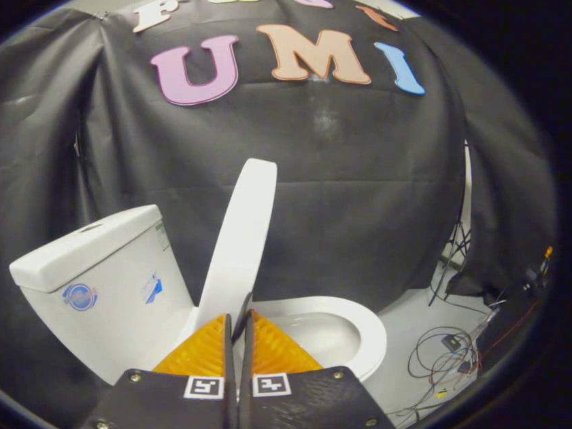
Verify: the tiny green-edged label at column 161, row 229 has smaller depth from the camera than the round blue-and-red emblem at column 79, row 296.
no
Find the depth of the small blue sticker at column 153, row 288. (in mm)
334 millimeters
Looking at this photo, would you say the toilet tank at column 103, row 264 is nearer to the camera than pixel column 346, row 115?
yes
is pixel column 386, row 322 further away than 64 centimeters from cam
yes
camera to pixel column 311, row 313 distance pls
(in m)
0.452 meters
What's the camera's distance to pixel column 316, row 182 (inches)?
27.2 inches
